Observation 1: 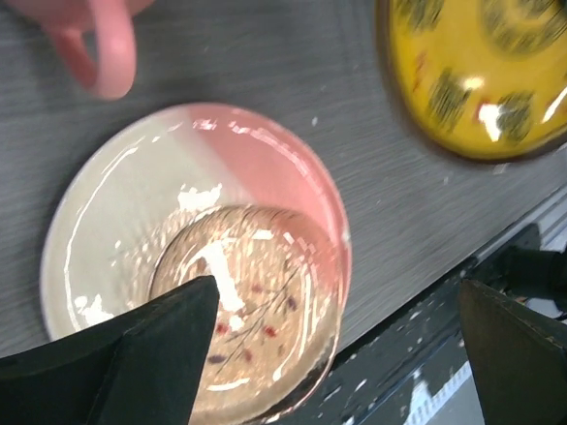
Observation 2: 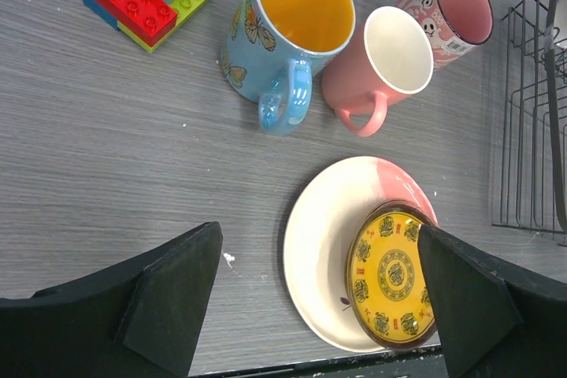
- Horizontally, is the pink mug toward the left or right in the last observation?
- right
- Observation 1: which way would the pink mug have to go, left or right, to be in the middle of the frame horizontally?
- right
